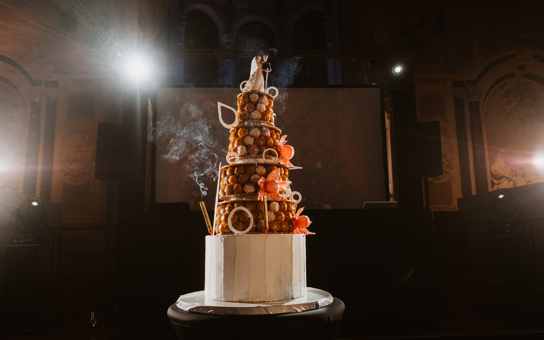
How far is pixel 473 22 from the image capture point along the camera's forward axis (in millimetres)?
7285

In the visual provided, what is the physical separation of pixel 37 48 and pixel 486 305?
6019 millimetres

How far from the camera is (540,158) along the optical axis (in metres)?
6.96

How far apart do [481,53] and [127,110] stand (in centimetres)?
704

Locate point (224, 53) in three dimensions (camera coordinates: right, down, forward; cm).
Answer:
(-72, -176, 516)

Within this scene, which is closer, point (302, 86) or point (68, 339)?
point (68, 339)

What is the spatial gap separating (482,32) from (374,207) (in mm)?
6200

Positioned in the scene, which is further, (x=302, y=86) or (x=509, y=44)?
(x=509, y=44)

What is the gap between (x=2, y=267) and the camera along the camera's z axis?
3.42m

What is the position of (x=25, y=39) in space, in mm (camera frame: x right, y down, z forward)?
(-2122, -1124, 2941)

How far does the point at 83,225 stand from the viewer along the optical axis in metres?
5.55

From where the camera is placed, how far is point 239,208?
6.18ft

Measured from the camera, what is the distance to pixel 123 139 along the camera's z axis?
441 centimetres

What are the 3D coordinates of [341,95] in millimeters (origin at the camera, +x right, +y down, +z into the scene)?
(1095, -1176, 5422)

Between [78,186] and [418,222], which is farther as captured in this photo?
[78,186]

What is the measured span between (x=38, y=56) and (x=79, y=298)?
3132mm

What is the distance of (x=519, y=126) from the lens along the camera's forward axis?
23.2ft

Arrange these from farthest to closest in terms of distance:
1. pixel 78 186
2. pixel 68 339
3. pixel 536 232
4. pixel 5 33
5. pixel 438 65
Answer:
pixel 438 65 > pixel 78 186 > pixel 536 232 > pixel 68 339 > pixel 5 33

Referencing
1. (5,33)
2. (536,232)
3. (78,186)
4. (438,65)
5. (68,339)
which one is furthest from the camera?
(438,65)

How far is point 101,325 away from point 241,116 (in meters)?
3.06

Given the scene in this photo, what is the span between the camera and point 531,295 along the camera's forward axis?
12.6 feet

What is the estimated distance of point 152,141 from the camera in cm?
514

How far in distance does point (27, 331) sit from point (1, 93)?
2261 millimetres
